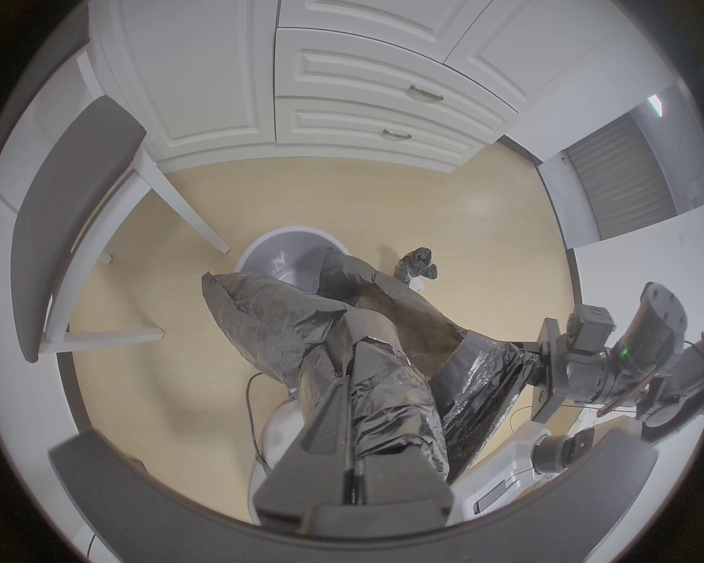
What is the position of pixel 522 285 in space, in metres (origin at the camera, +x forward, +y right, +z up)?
(0.869, 0.978, -0.020)

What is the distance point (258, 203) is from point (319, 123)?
1.041 ft

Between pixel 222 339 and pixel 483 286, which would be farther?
pixel 483 286

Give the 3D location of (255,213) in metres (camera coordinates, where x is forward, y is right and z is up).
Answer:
(0.552, -0.307, 0.219)

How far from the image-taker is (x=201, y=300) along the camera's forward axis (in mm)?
468

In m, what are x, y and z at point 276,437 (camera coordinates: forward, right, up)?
(0.260, -0.131, -0.270)

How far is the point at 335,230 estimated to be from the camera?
24.16 inches

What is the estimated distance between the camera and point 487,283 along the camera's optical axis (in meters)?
0.775

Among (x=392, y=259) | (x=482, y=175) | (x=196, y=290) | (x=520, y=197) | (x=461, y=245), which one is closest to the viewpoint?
(x=196, y=290)

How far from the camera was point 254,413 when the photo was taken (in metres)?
0.457

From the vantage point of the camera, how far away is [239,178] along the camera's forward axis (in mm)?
552

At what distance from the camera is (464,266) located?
745 millimetres

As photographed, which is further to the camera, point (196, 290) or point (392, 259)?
point (392, 259)

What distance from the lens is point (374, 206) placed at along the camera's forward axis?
669mm

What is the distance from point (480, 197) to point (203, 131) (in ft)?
4.065

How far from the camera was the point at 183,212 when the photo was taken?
0.268 metres

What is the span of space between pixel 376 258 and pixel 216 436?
78.6 centimetres

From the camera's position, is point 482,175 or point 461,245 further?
point 482,175

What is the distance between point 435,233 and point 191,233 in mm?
881

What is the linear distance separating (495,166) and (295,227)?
57.88 inches

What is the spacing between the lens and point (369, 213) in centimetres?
65.8

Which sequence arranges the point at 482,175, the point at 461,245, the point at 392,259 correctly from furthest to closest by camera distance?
the point at 482,175 → the point at 461,245 → the point at 392,259

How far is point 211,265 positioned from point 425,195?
2.778 ft
